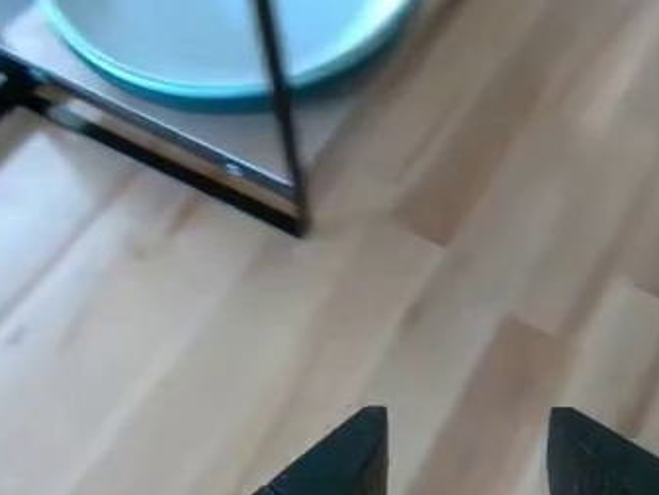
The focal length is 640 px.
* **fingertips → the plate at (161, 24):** 11.8 inches
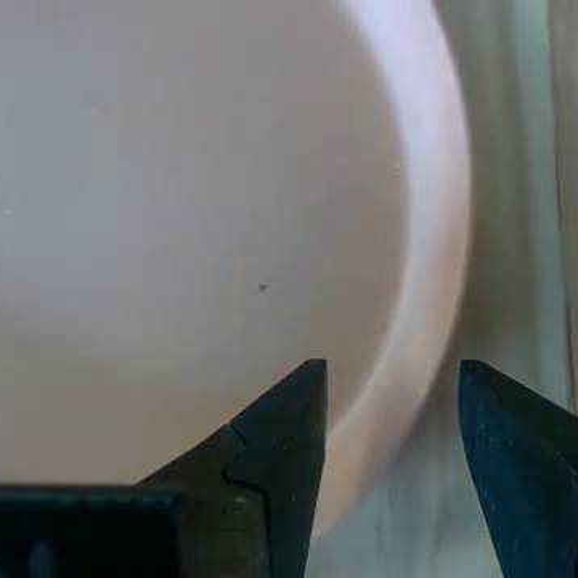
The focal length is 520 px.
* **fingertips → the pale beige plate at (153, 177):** 3.1 inches
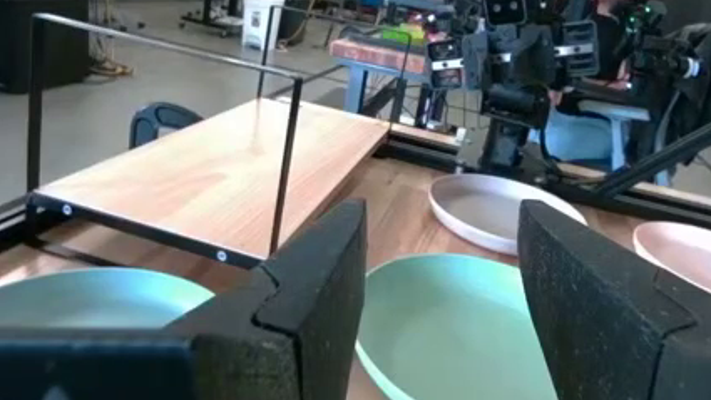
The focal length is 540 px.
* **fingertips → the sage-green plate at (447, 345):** 12.7 inches
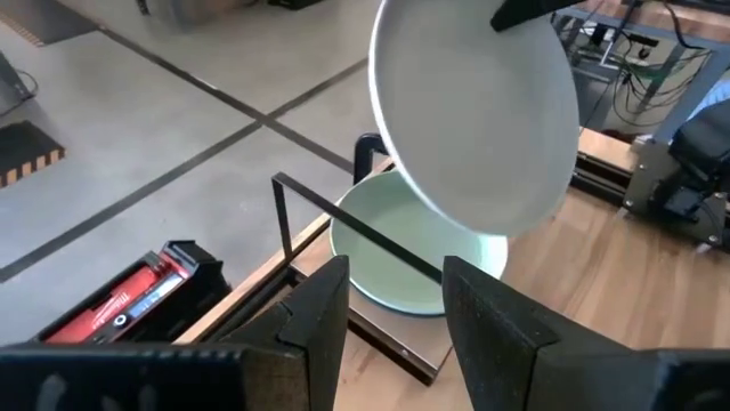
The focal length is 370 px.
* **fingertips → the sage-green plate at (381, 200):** 14.2 inches
